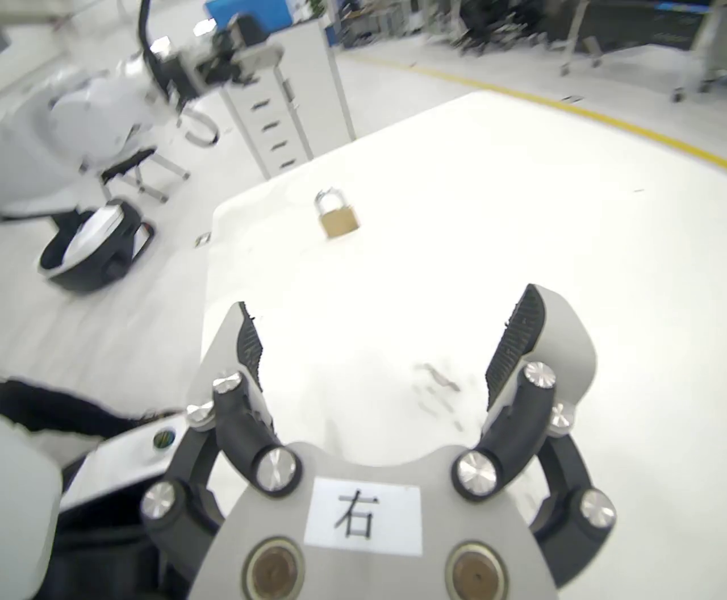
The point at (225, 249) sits 43.1cm from the camera.
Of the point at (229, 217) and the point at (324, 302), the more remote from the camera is the point at (229, 217).
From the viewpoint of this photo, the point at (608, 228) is 24.7cm away.
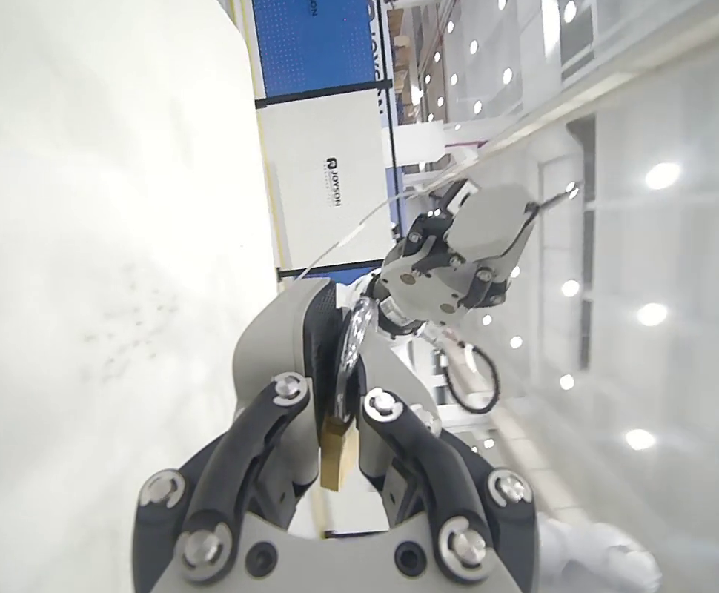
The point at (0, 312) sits 15.0cm from the camera.
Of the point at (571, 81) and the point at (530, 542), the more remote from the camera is the point at (571, 81).
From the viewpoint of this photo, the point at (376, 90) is 278.4cm away.
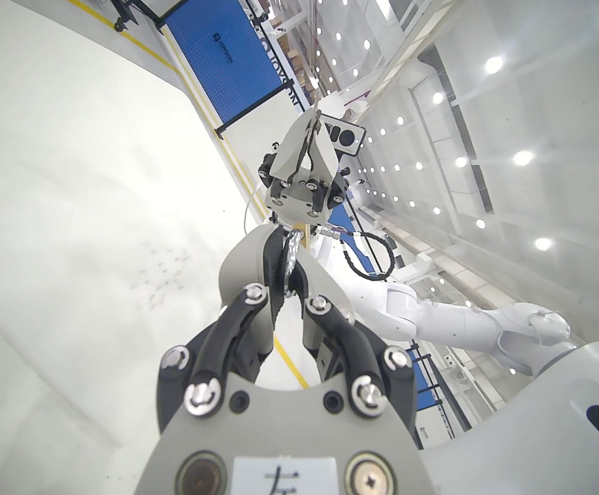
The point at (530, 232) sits 366.7cm from the camera.
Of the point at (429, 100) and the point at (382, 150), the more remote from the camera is the point at (382, 150).
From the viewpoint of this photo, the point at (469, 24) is 283.1cm away.
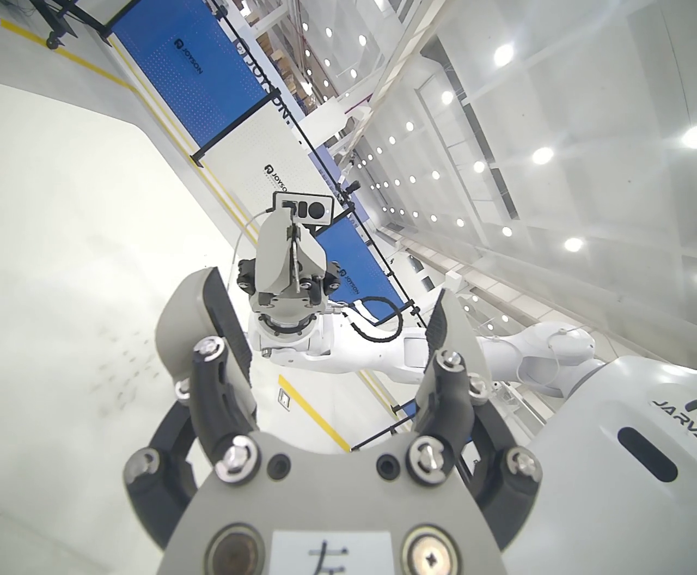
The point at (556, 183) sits 364.0cm from the camera.
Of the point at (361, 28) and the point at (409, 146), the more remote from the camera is the point at (409, 146).
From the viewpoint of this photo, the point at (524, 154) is 377.4cm away.
